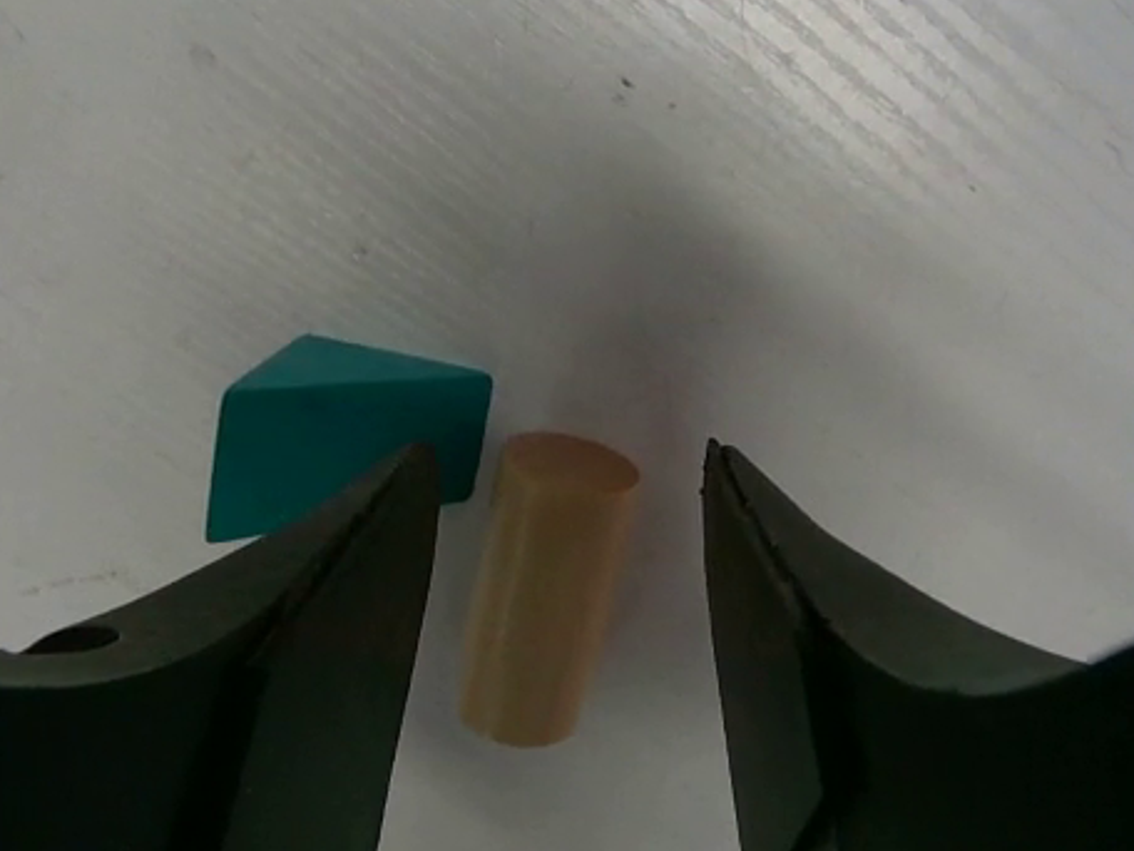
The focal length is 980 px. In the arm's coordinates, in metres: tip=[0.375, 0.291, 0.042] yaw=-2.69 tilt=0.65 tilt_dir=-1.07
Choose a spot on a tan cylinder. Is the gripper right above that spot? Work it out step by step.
Tan cylinder: pixel (568, 491)
Where the gripper would land: (580, 420)
Offset right in the picture ≈ 0.000 m
Offset up in the picture ≈ -0.005 m
Picture right, in the arm's axes = (cos(yaw), sin(yaw)) = (cos(-2.69), sin(-2.69)) = (-0.900, -0.436)
Picture up, in the arm's axes = (-sin(yaw), cos(yaw)) = (0.436, -0.900)
Move = offset right × picture right + offset up × picture up = 0.000 × (-0.900, -0.436) + (-0.005) × (0.436, -0.900) = (-0.002, 0.005) m
Target = tip + move = (0.375, 0.291) + (-0.002, 0.005) = (0.373, 0.296) m
Distance to move = √((-0.002)² + 0.005²) = 0.005 m
Lined up (within 0.02 m)? 0.005 < 0.02, so yes
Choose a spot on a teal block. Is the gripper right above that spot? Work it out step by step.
Teal block: pixel (329, 406)
Where the gripper would land: (580, 420)
Offset right in the picture ≈ -0.037 m
Offset up in the picture ≈ 0.008 m
Picture right, in the arm's axes = (cos(yaw), sin(yaw)) = (cos(-2.69), sin(-2.69)) = (-0.900, -0.436)
Picture up, in the arm's axes = (-sin(yaw), cos(yaw)) = (0.436, -0.900)
Move = offset right × picture right + offset up × picture up = -0.037 × (-0.900, -0.436) + 0.008 × (0.436, -0.900) = (0.037, 0.009) m
Target = tip + move = (0.375, 0.291) + (0.037, 0.009) = (0.412, 0.300) m
Distance to move = √(0.037² + 0.009²) = 0.038 m
Lined up (within 0.02 m)? 0.038 ≥ 0.02, so no
